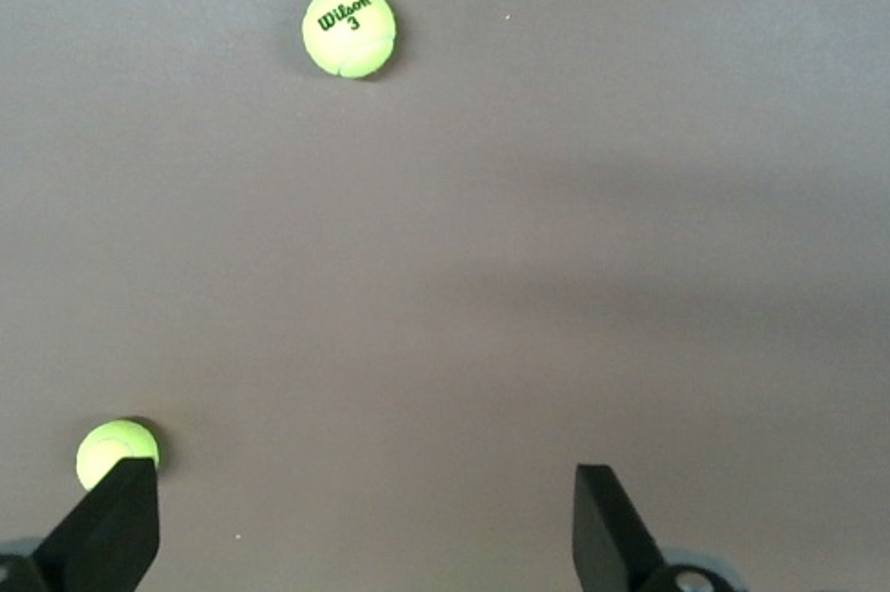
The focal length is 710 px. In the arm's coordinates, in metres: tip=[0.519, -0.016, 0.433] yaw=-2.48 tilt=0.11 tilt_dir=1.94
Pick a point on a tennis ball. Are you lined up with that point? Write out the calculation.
Tennis ball: at (346, 28)
Where the gripper would land: (415, 210)
Error right in the picture ~ -0.046 m
Error up in the picture ~ 0.144 m
Picture right, in the arm's axes = (cos(yaw), sin(yaw)) = (cos(-2.48), sin(-2.48)) = (-0.789, -0.614)
Picture up, in the arm's axes = (-sin(yaw), cos(yaw)) = (0.614, -0.789)
Move = error right * picture right + error up * picture up = -0.046 * (-0.789, -0.614) + 0.144 * (0.614, -0.789) = (0.125, -0.085) m
Goal = tip + move = (0.519, -0.016) + (0.125, -0.085) = (0.644, -0.101) m
Length of the move = sqrt(0.125**2 + (-0.085)**2) = 0.151 m
Lined up (within 0.02 m)? 0.151 >= 0.02, so no
